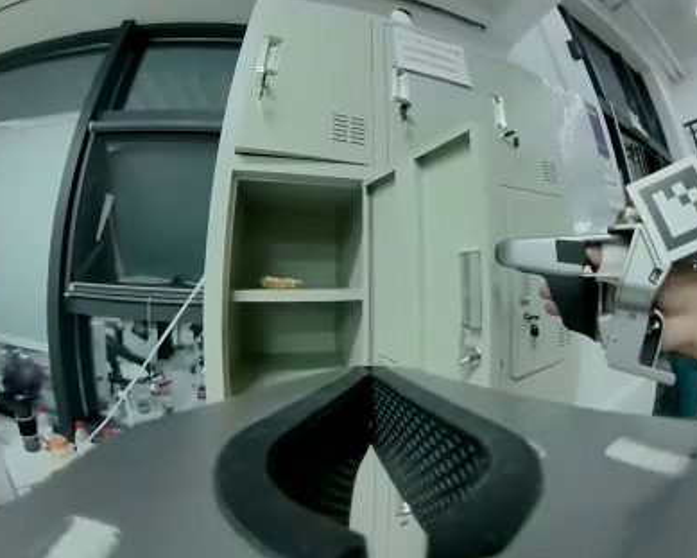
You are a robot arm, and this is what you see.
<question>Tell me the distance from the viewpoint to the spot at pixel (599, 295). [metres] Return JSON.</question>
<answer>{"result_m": 0.17}</answer>
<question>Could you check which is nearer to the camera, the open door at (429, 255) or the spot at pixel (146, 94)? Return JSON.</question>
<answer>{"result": "open door at (429, 255)"}</answer>
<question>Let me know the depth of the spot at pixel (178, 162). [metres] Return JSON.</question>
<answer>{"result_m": 1.14}</answer>
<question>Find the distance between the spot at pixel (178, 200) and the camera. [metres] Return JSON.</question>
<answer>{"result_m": 1.15}</answer>
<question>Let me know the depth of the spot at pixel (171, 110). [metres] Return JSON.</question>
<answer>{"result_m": 1.01}</answer>
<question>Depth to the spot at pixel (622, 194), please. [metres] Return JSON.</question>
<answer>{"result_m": 1.37}</answer>
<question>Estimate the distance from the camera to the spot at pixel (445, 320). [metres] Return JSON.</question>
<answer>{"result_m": 0.32}</answer>
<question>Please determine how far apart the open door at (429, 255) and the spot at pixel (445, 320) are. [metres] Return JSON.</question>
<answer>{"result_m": 0.09}</answer>
